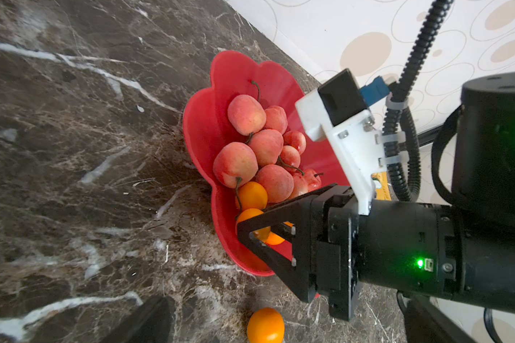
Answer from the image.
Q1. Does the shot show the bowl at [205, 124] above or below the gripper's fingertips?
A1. Above.

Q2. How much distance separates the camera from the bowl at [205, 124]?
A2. Around 22.2 cm.

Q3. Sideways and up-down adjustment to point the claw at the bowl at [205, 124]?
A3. 7.3 cm left, 2.4 cm up.

